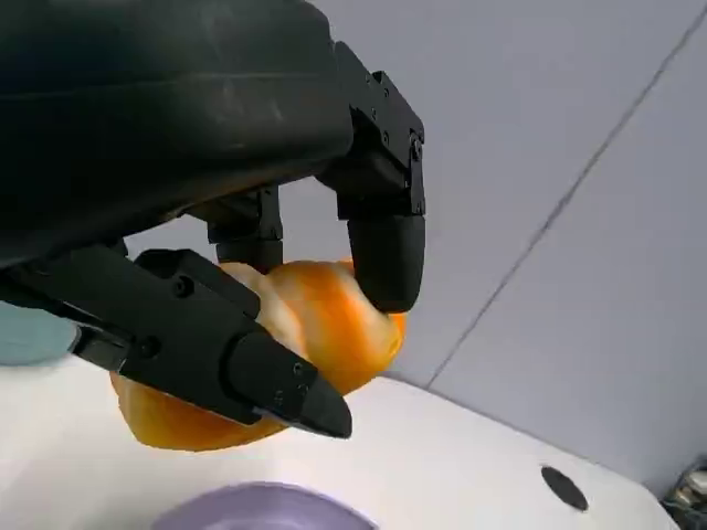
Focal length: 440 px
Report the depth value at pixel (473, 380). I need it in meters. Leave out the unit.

0.468

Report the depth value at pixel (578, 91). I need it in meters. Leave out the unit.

0.349

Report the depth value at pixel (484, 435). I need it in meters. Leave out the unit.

0.457

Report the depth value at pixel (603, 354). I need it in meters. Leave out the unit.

0.449

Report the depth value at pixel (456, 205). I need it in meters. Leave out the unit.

0.392

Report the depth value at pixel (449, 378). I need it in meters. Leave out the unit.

0.468

